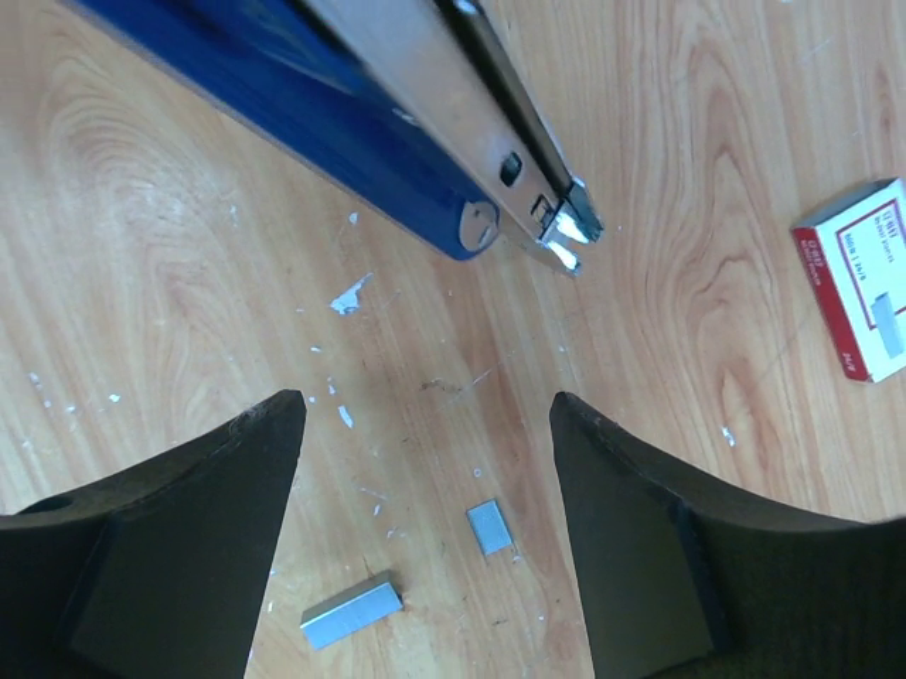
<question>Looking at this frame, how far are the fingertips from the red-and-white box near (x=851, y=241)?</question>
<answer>6.9 in</answer>
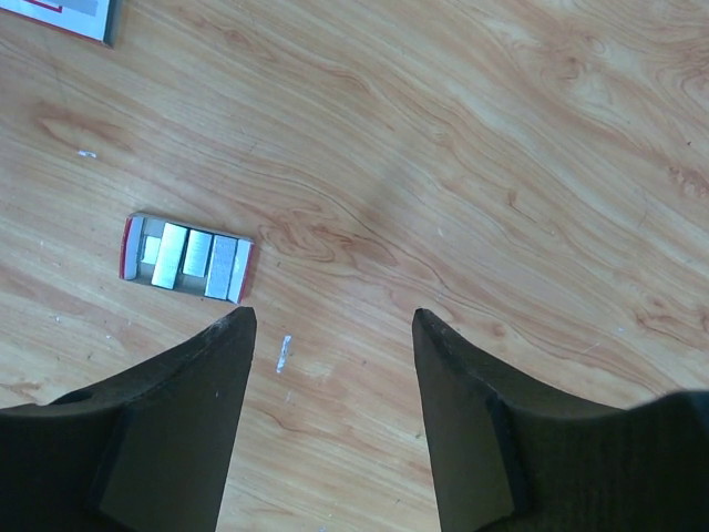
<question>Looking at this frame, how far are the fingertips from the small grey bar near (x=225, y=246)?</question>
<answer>4.5 in</answer>
